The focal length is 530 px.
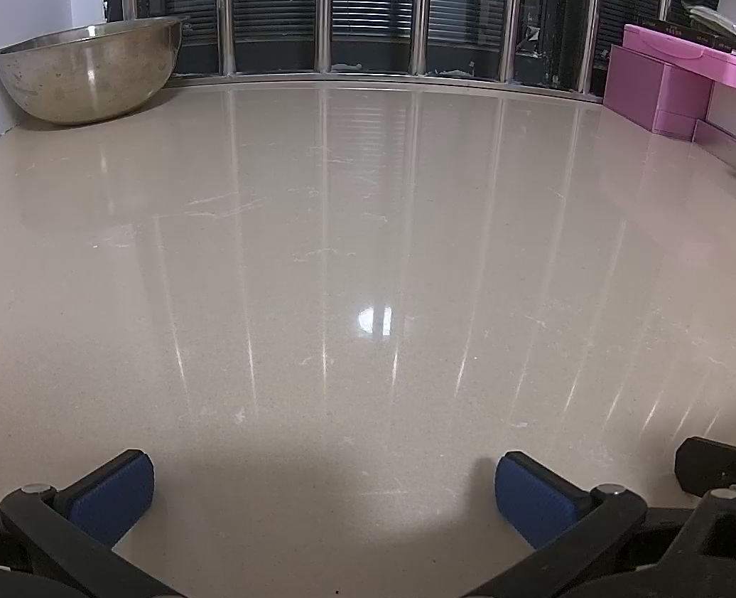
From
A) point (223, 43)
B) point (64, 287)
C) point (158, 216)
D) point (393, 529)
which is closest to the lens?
point (393, 529)

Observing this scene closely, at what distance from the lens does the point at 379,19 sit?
2.048ft

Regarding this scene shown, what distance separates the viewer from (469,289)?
0.23 m

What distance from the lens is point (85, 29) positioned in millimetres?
519

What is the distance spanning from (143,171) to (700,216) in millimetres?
410

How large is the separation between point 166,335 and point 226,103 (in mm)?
402

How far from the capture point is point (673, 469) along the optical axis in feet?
0.48

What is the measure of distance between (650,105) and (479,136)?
29.6cm

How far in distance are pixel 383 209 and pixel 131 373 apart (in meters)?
0.17

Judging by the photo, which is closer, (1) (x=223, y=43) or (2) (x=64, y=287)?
(2) (x=64, y=287)

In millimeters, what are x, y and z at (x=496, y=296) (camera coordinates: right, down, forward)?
(56, -1, 225)

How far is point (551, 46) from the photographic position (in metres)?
0.68

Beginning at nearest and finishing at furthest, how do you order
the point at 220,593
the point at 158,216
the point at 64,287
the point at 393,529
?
the point at 220,593 < the point at 393,529 < the point at 64,287 < the point at 158,216

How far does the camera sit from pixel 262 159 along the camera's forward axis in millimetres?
361

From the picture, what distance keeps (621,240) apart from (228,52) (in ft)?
1.72

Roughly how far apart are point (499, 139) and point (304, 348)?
32.9cm

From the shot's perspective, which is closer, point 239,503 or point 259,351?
point 239,503

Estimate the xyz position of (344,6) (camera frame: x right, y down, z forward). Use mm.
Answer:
(-23, -378, 610)

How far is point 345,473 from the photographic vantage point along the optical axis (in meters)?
0.14

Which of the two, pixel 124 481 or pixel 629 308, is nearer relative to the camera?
pixel 124 481

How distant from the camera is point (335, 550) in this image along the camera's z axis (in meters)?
0.12

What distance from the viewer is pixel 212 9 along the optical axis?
577 millimetres

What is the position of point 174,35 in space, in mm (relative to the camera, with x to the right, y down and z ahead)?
(-194, -277, 475)
